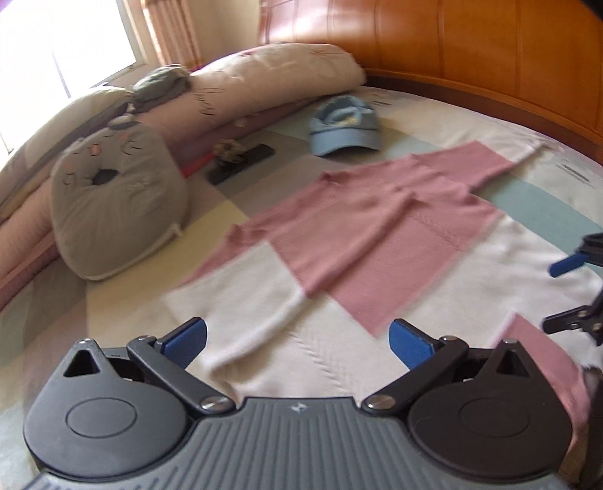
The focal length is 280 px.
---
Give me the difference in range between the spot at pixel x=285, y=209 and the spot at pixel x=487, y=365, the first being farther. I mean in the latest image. 326 mm.
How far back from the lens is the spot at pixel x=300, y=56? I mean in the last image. 691 mm.
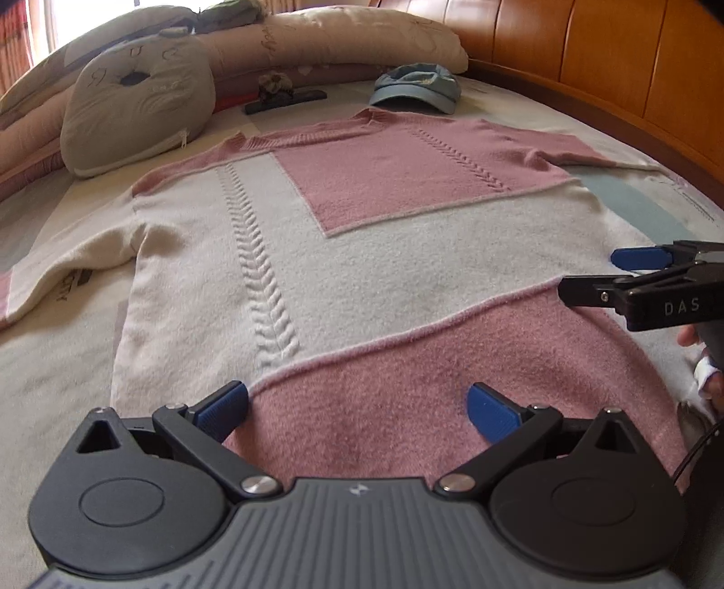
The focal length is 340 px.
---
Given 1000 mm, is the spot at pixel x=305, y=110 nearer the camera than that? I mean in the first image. Yes.
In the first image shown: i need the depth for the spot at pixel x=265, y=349 260 mm.
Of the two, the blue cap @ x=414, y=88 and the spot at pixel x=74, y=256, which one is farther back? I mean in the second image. The blue cap @ x=414, y=88.
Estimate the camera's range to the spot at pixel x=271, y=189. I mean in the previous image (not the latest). 450 mm.
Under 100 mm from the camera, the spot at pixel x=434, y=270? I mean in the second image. No.
